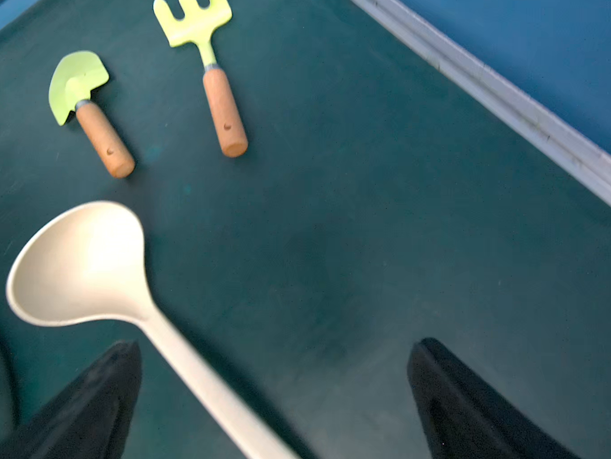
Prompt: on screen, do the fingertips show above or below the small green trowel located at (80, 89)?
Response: below

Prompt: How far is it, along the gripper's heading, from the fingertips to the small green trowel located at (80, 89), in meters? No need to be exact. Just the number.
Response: 0.27

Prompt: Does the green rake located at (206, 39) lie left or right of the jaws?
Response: left

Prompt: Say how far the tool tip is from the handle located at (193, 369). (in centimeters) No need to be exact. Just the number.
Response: 14

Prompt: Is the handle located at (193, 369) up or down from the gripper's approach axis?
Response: down

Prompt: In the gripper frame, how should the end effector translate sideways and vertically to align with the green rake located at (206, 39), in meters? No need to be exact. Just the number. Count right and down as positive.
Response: [-0.07, -0.08]

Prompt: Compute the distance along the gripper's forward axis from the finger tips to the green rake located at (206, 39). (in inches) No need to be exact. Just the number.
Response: 11

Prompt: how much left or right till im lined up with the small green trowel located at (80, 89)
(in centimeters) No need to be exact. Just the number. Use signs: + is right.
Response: -21

